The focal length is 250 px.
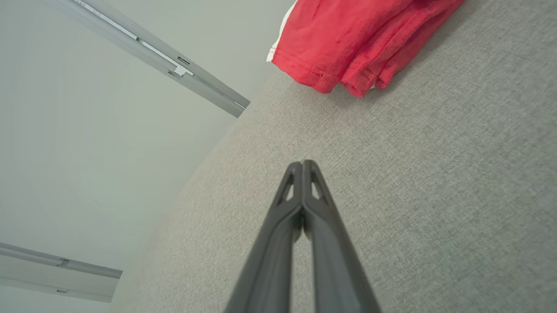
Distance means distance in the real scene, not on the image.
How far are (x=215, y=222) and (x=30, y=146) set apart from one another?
2.675ft

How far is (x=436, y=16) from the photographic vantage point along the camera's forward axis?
0.563 ft

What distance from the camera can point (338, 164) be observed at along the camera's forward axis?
0.201 metres

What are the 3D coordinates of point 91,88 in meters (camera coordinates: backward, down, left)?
(-0.701, -0.189, 0.521)

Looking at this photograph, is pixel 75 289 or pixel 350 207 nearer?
pixel 350 207

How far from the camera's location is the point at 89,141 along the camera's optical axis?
2.591ft

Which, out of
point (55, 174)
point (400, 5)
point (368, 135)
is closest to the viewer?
point (400, 5)

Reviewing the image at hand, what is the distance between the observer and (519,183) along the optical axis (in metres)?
0.111

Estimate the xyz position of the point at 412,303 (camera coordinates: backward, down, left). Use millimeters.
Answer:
(-129, 80, -73)

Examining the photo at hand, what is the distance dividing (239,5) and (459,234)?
2.325 feet

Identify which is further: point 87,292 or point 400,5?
point 87,292

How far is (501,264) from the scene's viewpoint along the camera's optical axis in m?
0.107

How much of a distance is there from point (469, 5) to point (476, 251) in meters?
0.177

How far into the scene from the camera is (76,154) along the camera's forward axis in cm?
80.4

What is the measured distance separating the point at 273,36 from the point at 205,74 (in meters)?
0.230

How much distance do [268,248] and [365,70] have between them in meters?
0.163

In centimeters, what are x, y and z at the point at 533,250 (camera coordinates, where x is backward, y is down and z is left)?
(-10.0, 4.2, -11.4)

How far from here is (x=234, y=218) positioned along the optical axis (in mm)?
287

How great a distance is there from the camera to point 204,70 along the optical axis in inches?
28.87

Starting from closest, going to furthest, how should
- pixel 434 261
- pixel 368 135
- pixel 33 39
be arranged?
pixel 434 261, pixel 368 135, pixel 33 39

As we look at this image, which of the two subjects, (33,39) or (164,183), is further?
(164,183)

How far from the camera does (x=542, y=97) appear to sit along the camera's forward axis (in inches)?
4.52
